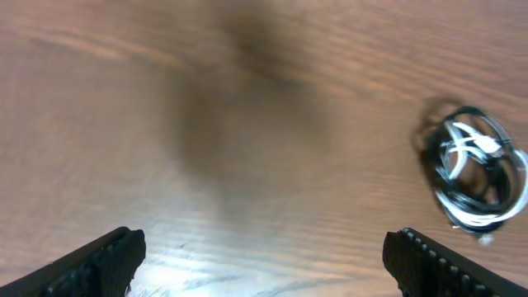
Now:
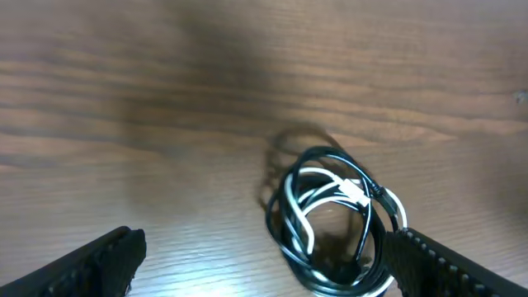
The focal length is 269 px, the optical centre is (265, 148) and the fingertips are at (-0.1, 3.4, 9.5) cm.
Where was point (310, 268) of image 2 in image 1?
[454, 188]
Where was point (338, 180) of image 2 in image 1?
[476, 136]
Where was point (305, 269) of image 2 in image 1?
[451, 188]
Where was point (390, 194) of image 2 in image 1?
[517, 153]
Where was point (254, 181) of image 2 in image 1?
[411, 126]
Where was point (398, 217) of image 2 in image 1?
[520, 169]
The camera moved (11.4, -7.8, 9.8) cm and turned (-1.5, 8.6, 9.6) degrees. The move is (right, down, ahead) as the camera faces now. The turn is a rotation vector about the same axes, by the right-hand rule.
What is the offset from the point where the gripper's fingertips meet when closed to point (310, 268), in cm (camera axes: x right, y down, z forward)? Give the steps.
Same point in image 1: (454, 188)
Lens distortion: small
Corrected for the turn = (454, 188) rotated by (1.5, -8.6, -9.6) degrees = (402, 152)
Shift in y = 152 - 268 = -116 px
Pixels from centre = 152 - 148 = 4 px
Depth = (focal length · move down - pixels from centre · move ahead) / shift = (269 · (-7.8) - 4 · 9.8) / (-116) = (-2098.2 - 39.2) / (-116) = -2137.4 / (-116) = 18.4 cm
Right of the camera = (x - centre x) · depth / focal length = (310 - 265) · 18.4 / 269 = 3.1 cm
Down from the camera = (y - centre y) · depth / focal length = (268 - 148) · 18.4 / 269 = 8.2 cm
From the fingertips = (right, down, depth) - fingertips = (3.1, 8.2, 18.4) - (-0.1, 3.4, 9.5) = (3.2, 4.8, 8.9) cm
Would the fingertips close on that exact spot? no
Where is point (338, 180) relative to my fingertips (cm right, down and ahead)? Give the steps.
Same point in image 1: (476, 136)
Lens distortion: small
Corrected for the turn = (476, 136) rotated by (1.5, -8.6, -9.6) degrees = (413, 102)
Shift in y = 102 - 180 = -78 px
Pixels from centre = 102 - 148 = -46 px
Depth = (focal length · move down - pixels from centre · move ahead) / shift = (269 · (-7.8) - (-46) · 9.8) / (-78) = (-2098.2 - (-450.8)) / (-78) = -1647.4 / (-78) = 21.1 cm
Right of the camera = (x - centre x) · depth / focal length = (338 - 265) · 21.1 / 269 = 5.7 cm
Down from the camera = (y - centre y) · depth / focal length = (180 - 148) · 21.1 / 269 = 2.5 cm
From the fingertips = (right, down, depth) - fingertips = (5.7, 2.5, 21.1) - (-0.1, 3.4, 9.5) = (5.8, -0.9, 11.6) cm
Would the fingertips close on that exact spot? no
